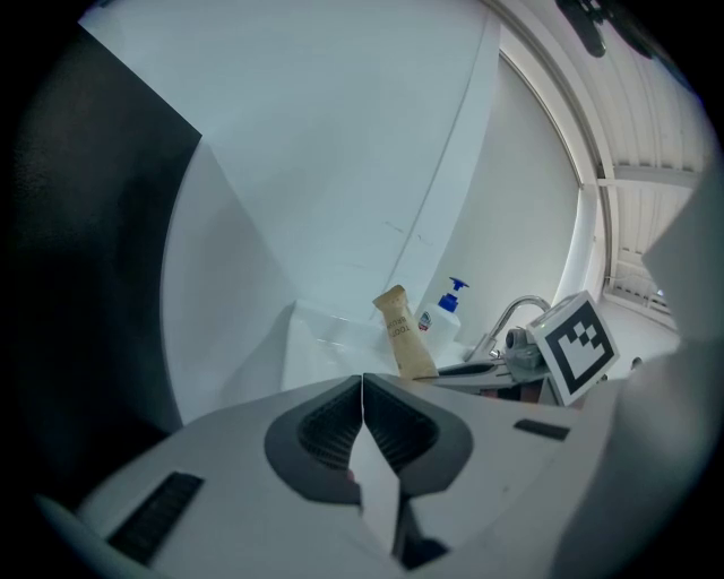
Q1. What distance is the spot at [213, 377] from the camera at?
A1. Roughly 28.3 cm from the viewpoint.

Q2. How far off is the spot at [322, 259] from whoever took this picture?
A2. Estimated at 29.3 cm.

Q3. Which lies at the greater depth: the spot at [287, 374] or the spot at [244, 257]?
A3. The farther one is the spot at [244, 257].

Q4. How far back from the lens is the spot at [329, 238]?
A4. 28.5 cm.

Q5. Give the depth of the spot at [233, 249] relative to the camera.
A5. It's 24.4 cm away.

